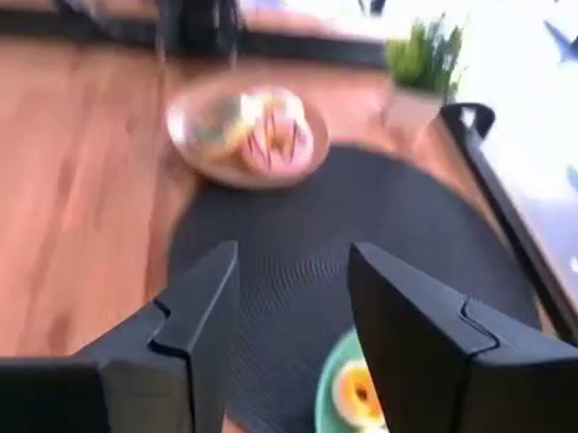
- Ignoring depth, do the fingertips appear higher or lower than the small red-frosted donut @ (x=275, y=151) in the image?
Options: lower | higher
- lower
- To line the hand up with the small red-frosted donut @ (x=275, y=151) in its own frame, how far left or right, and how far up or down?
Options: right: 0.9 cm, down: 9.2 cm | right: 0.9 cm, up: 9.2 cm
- right: 0.9 cm, down: 9.2 cm
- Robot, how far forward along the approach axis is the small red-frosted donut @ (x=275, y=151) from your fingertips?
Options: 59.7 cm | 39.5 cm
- 39.5 cm
